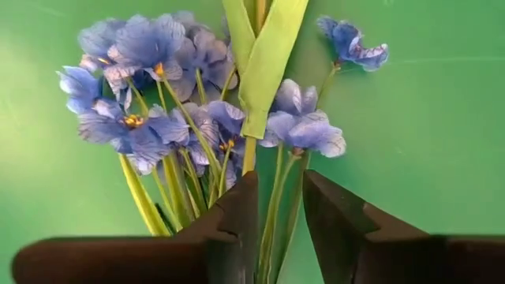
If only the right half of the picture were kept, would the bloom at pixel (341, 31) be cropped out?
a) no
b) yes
a

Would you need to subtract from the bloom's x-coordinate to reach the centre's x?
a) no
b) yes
b

